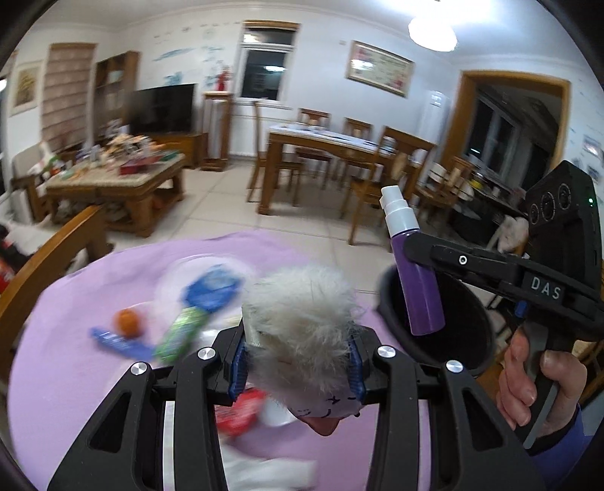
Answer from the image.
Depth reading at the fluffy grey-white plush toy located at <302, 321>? I'd say 0.08 meters.
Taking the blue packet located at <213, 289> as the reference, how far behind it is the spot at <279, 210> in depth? 1.89 meters more distance.
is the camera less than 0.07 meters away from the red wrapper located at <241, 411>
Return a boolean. False
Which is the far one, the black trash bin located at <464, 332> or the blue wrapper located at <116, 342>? The black trash bin sits farther back.
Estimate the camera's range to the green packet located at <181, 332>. Close to 0.23 meters.
